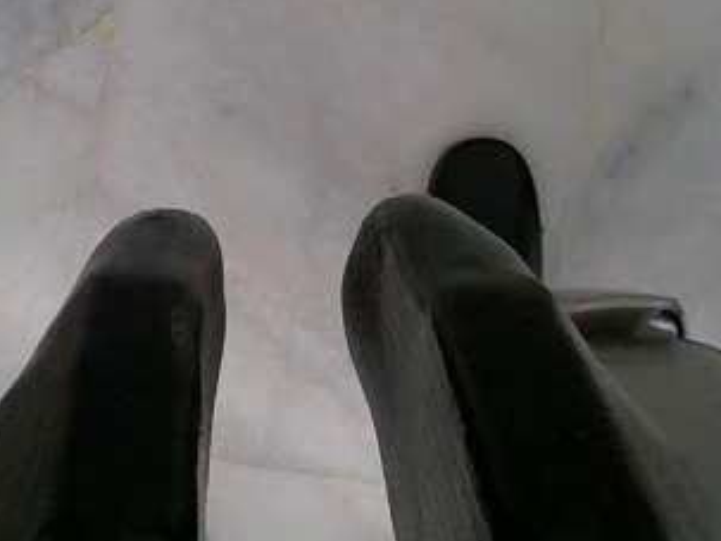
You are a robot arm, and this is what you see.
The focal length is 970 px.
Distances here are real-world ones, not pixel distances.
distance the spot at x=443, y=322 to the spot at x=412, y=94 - 0.599m
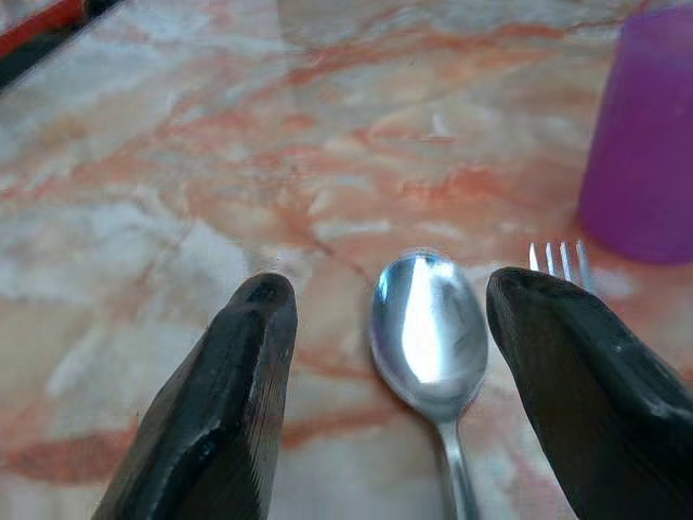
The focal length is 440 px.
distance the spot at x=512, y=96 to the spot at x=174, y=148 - 0.232m
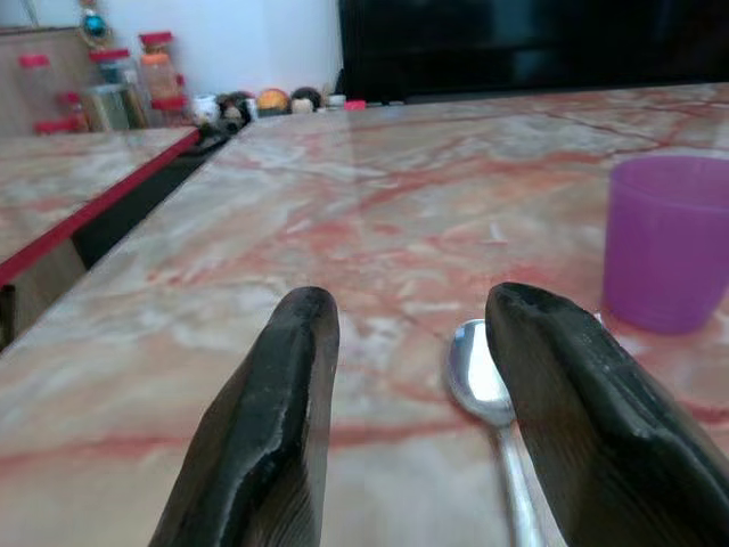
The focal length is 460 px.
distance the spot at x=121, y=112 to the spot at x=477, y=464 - 1.350m
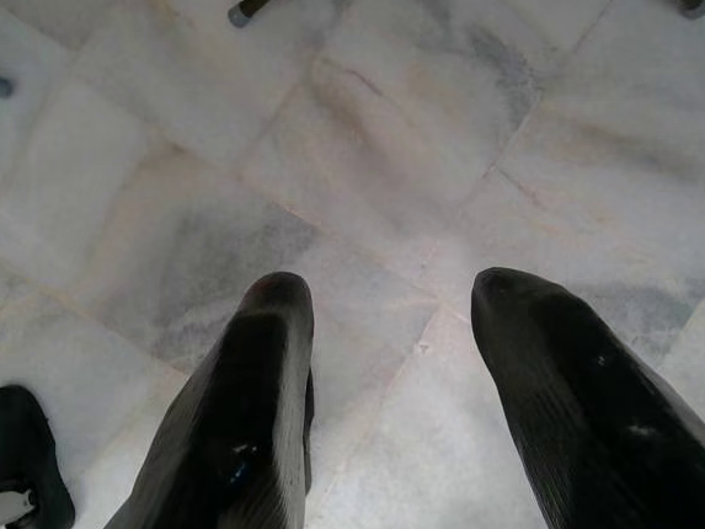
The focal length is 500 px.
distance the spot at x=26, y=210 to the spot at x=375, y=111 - 0.487m
